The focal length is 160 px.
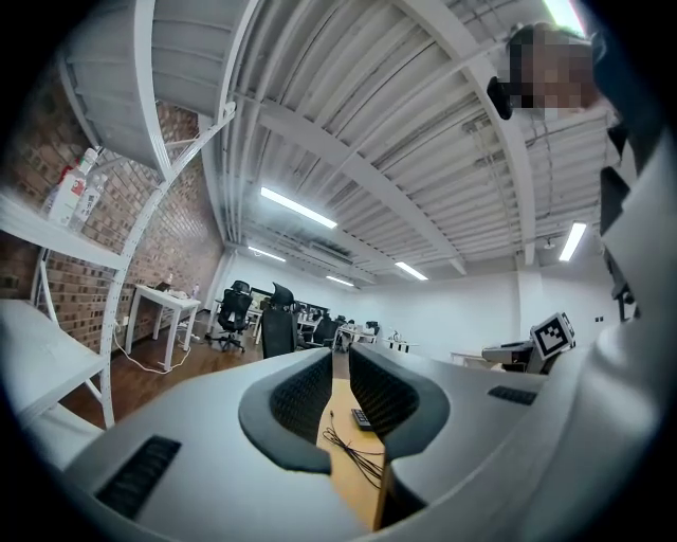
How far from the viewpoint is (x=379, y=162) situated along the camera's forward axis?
1777mm

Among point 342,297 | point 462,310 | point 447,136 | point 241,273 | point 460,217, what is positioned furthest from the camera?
point 342,297

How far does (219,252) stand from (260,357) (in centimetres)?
352.9

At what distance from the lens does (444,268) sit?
3.99 m

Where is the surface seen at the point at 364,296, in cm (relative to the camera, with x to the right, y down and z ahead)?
(88.7, 103.7, 575.9)

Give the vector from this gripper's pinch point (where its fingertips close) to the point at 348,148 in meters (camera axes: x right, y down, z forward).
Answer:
(0.090, -1.463, 1.506)

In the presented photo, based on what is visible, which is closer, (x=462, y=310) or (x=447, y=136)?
(x=447, y=136)

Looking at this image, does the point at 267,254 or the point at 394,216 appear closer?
the point at 394,216

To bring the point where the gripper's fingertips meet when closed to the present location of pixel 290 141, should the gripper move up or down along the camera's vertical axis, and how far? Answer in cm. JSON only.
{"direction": "up", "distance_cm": 167.4}

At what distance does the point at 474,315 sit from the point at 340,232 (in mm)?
3694

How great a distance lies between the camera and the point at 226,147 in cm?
135.2

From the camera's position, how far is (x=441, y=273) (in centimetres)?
401.9

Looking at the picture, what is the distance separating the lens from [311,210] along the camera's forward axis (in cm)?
206.5

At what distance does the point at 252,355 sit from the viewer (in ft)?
8.07

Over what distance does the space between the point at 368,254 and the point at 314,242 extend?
4.538ft

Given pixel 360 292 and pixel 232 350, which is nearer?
pixel 232 350

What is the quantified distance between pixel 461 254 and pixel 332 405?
3.87 m

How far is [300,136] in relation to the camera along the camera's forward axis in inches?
51.95

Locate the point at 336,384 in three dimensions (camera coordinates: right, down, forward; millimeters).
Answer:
(-16, 559, 669)

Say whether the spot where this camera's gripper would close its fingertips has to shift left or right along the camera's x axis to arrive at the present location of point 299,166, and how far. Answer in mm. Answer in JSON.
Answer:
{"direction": "left", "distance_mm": 591}

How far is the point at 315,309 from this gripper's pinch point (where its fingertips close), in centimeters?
495.8

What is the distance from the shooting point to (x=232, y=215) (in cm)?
281.8

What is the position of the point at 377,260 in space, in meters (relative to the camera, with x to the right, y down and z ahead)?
(0.950, -0.200, 4.045)

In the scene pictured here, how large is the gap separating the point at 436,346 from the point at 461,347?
64.5 centimetres

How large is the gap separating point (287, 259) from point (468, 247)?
4672 millimetres

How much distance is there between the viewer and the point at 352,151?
1370 millimetres

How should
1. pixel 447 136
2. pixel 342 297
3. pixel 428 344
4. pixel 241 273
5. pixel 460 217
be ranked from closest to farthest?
1. pixel 447 136
2. pixel 460 217
3. pixel 428 344
4. pixel 241 273
5. pixel 342 297
